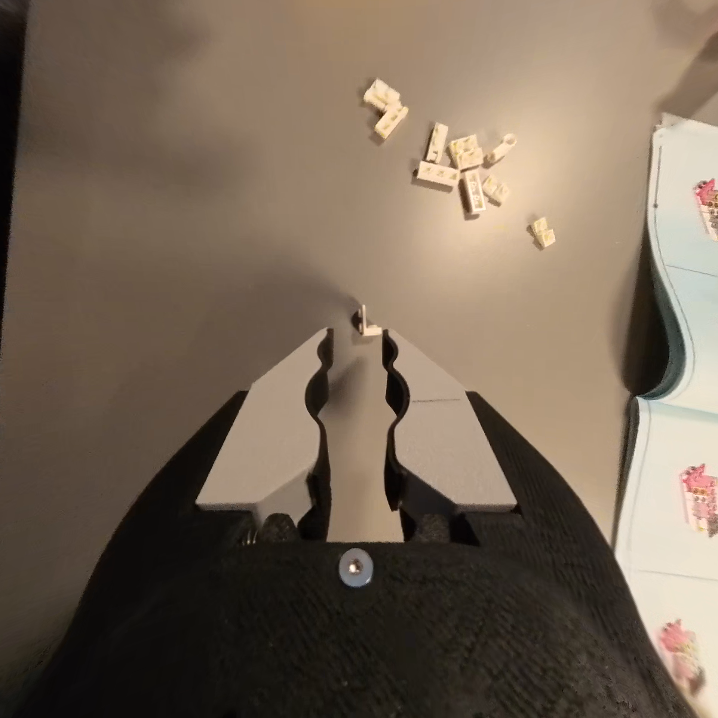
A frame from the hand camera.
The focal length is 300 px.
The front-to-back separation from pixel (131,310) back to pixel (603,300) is 0.032 metres.
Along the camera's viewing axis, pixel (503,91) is 0.185 metres out.
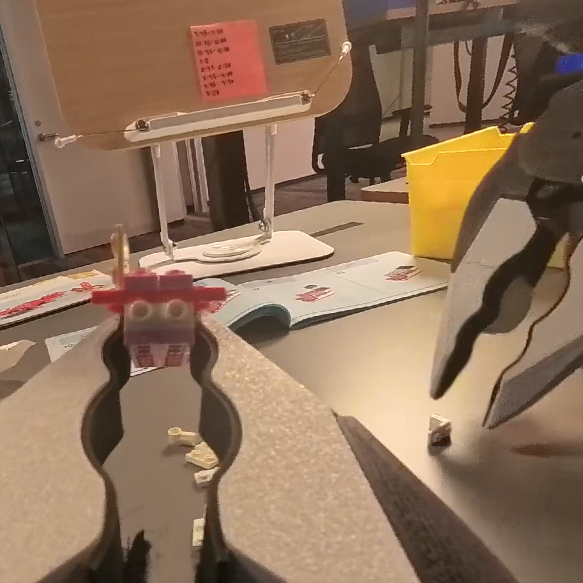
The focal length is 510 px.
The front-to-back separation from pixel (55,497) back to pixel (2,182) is 3.748 metres.
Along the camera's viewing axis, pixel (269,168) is 0.693 metres out.
